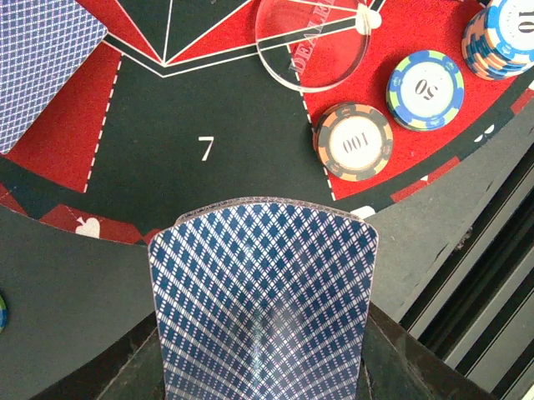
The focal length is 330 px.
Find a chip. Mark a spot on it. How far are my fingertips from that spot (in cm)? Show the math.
Where the fingertips would meet: at (270, 315), depth ≈ 9.6 cm
Chip: at (355, 133), depth ≈ 16.9 cm
Forward = object depth - fingertip depth = 16.9 - 9.6 = 7.3 cm
Right of the fingertips ≈ 4.4 cm
Down from the fingertips ≈ -6.9 cm
Distance = √(forward² + right² + down²) = √(7.3² + 4.4² + (-6.9)²) = 11.0 cm
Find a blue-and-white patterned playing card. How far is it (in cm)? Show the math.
Location: (262, 279)
Edges: (154, 298), (369, 298)
Size in the image = 369 - 154 = 215 px
Physical size ≈ 5.0 cm
Distance = focal length × physical size / size in the image = 330 × 5.0 / 215 = 7.7 cm
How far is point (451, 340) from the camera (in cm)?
20.3
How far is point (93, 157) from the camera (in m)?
0.178
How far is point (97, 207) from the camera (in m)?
0.181
